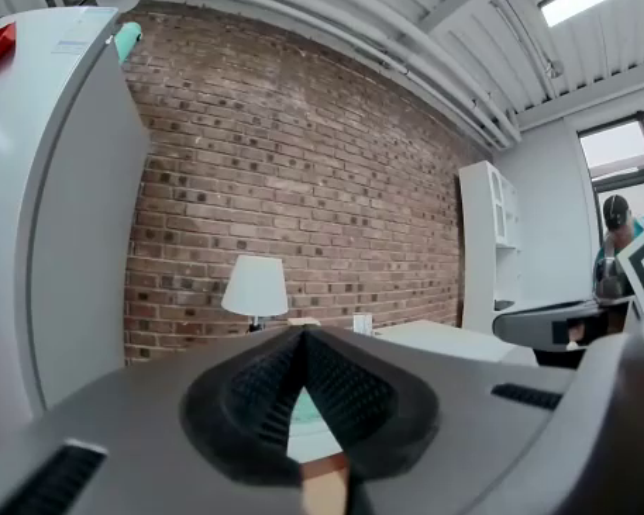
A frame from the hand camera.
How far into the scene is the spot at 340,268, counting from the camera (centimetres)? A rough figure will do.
101cm
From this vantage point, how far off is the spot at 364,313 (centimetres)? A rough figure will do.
109cm
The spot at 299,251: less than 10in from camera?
no
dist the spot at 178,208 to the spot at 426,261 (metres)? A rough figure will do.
1.39m
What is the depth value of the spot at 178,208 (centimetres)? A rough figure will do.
65cm
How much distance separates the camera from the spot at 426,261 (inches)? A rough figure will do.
52in
